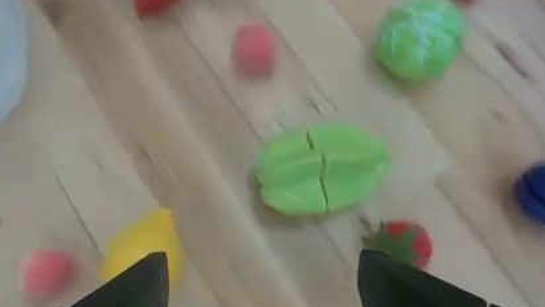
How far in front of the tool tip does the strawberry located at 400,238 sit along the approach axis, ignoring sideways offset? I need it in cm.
11.3 centimeters.

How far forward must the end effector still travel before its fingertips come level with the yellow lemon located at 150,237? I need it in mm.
108 millimeters.

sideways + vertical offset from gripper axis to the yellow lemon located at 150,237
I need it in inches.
Left by 2.0 inches and down by 1.8 inches.

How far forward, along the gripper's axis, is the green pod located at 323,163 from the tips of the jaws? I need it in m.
0.129 meters.

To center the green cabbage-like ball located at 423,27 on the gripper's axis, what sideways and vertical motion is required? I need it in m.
Right by 0.106 meters and up by 0.058 meters.

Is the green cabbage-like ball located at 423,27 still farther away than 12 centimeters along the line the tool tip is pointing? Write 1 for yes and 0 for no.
1

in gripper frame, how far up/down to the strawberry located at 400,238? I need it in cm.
Down by 4.9 centimeters.

